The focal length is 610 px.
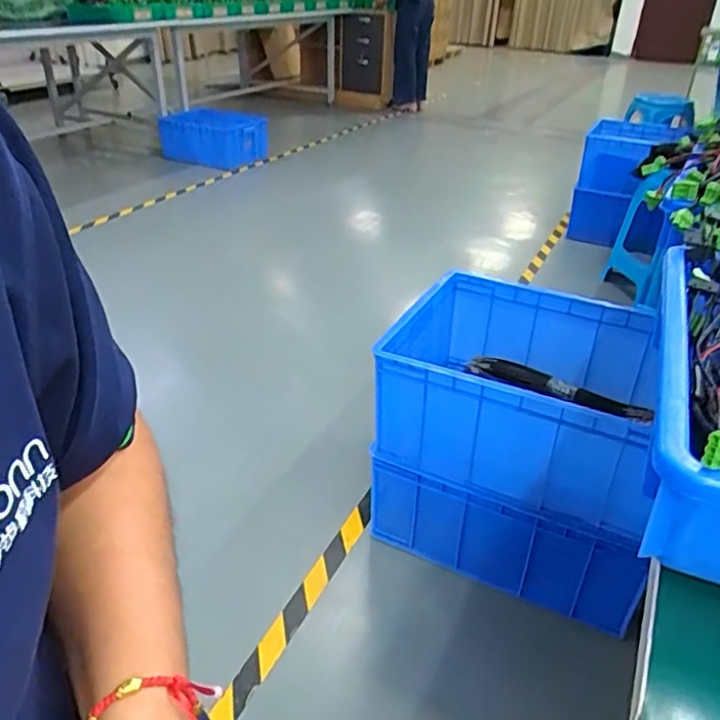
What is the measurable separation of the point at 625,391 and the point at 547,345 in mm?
176

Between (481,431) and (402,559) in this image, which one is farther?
(402,559)

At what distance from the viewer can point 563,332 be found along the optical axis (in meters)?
1.249

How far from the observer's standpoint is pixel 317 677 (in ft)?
3.444

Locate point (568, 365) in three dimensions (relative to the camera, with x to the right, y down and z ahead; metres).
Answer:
(0.427, 0.012, 1.249)

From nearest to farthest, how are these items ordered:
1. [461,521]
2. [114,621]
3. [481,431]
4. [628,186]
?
[114,621], [481,431], [461,521], [628,186]

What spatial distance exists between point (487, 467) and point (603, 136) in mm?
2026

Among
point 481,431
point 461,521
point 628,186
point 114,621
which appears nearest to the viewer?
point 114,621

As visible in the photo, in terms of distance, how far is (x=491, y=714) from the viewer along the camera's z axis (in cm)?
97.4

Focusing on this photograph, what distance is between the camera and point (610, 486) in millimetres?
957

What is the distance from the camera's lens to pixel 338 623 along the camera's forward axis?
1.115 m

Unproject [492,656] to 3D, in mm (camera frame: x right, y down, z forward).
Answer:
(225, 502, 1034)

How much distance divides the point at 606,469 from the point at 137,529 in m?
0.795

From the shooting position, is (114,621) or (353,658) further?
(353,658)

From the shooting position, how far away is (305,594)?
1.146m

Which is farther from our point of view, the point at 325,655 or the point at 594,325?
the point at 594,325

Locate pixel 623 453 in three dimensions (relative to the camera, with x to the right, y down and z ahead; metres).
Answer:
(0.394, 0.141, 0.916)

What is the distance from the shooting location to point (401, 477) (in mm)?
1140

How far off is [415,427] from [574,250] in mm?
1770

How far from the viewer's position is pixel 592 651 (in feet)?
3.261

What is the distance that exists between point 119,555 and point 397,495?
89.6 centimetres

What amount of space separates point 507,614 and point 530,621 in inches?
1.61

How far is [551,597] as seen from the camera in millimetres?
1106
